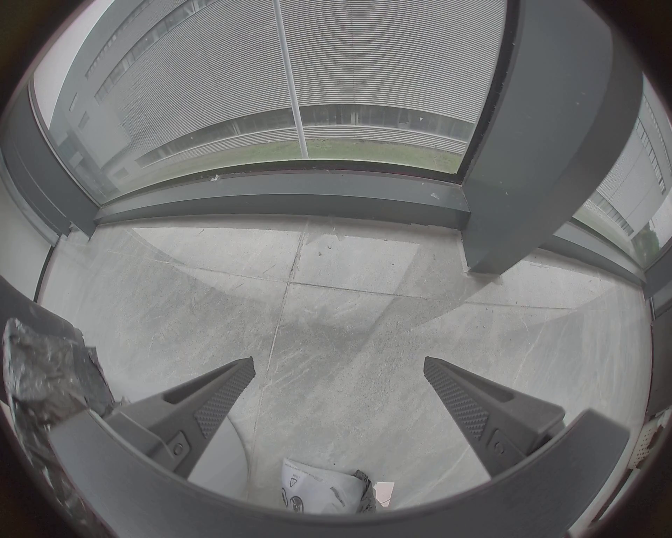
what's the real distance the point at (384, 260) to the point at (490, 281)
Just about 6.7 inches.
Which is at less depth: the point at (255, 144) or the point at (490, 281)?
The nearer one is the point at (490, 281).
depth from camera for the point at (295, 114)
Its depth is about 8.7 inches.
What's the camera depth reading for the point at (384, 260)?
Approximately 9.9 inches.
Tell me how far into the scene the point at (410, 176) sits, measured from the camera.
The point at (410, 176) sits about 10.3 inches away.
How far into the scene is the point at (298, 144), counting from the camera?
Depth: 10.4 inches.
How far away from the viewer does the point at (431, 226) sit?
Approximately 10.5 inches.
